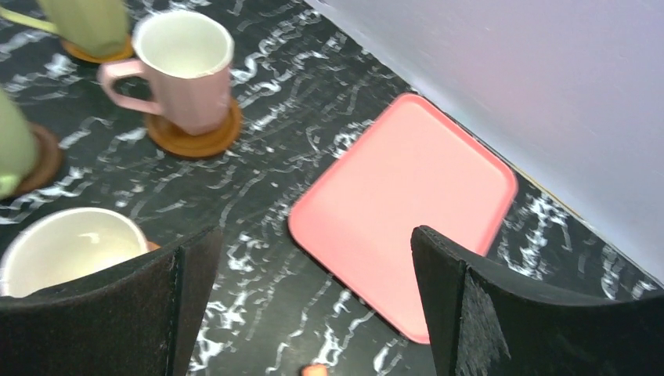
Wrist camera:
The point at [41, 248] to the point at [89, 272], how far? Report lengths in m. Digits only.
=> 0.043
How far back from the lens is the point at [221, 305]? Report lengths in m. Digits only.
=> 0.338
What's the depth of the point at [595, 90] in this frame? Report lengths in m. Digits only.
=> 0.424
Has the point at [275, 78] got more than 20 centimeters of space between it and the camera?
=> Yep
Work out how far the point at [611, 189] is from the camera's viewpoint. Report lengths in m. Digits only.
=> 0.494
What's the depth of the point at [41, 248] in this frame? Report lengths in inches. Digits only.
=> 9.0
